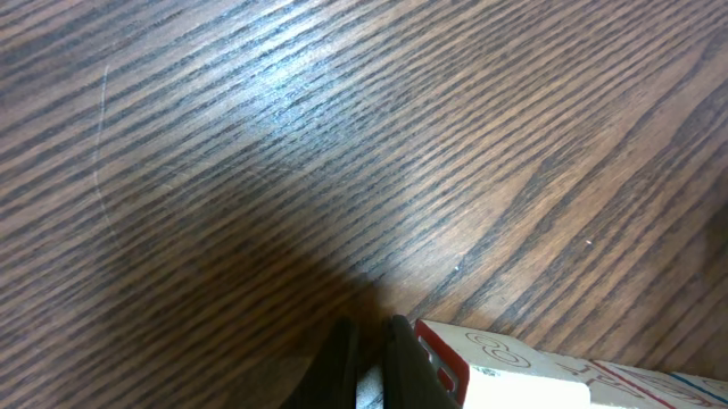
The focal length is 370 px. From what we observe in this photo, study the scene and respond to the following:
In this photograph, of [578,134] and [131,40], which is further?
[578,134]

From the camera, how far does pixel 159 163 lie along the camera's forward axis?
8.5 centimetres

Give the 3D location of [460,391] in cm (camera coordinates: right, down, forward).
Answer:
(1.9, 3.7, 7.4)

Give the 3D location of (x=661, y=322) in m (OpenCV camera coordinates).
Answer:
(0.098, 0.039, 0.121)

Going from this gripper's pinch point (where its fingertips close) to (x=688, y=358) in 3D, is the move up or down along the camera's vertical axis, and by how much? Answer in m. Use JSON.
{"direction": "down", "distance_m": 0.018}

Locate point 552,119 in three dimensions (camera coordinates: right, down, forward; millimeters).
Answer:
(54, -25, 107)

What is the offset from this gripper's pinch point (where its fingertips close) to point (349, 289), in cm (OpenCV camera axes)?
(-0.3, -1.2, 0.2)

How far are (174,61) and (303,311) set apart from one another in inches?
2.66

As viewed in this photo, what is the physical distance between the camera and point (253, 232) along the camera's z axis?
9.1cm

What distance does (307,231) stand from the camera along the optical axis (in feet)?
0.31

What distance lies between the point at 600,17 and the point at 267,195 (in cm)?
10.9

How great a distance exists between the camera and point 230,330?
91mm

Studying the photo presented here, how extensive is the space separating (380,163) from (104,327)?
0.08 m

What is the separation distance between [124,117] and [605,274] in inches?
5.51

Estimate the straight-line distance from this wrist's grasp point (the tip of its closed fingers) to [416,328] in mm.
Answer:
16

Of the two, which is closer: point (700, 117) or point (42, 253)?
point (42, 253)

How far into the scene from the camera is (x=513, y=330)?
10.9 centimetres

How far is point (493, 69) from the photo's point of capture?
10.2 centimetres

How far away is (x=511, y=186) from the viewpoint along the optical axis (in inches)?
4.15

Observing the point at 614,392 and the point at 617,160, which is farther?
the point at 617,160

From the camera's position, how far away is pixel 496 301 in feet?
0.35

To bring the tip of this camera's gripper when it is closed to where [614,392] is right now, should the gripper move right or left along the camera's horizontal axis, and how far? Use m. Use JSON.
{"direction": "right", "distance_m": 0.061}

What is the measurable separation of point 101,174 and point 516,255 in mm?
109

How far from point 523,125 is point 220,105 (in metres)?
0.08

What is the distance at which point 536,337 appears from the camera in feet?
0.36
